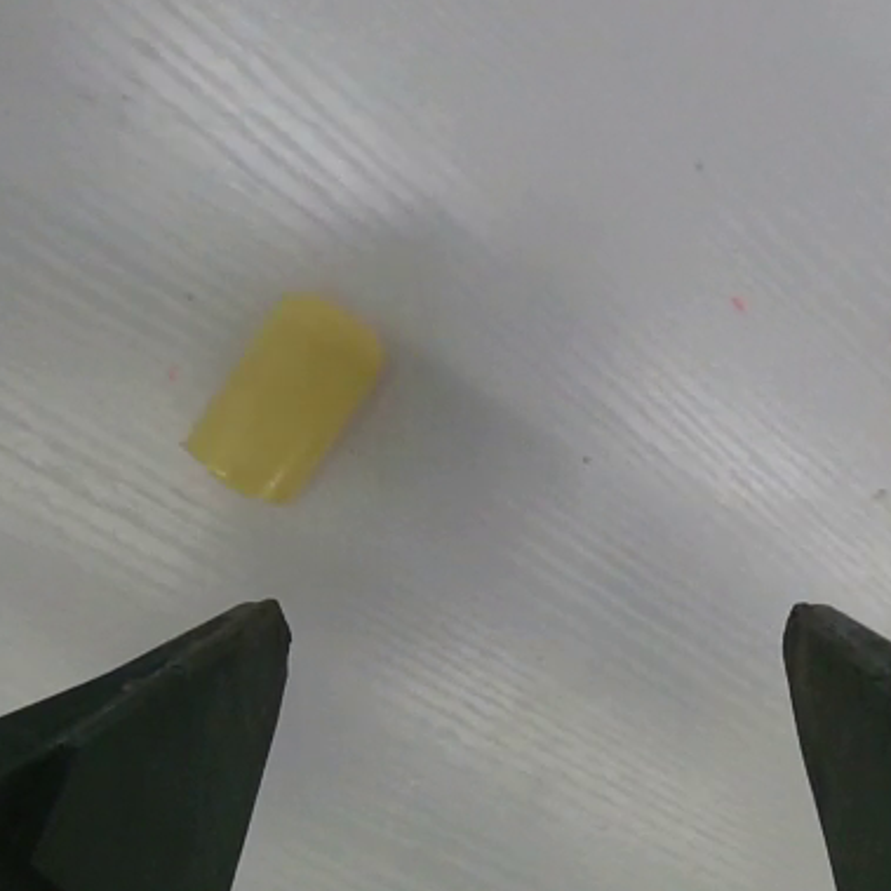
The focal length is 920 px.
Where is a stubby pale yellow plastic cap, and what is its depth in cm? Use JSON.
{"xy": [311, 367], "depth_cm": 18.2}
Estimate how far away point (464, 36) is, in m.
0.185
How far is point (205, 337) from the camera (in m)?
0.190
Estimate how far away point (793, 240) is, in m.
0.210
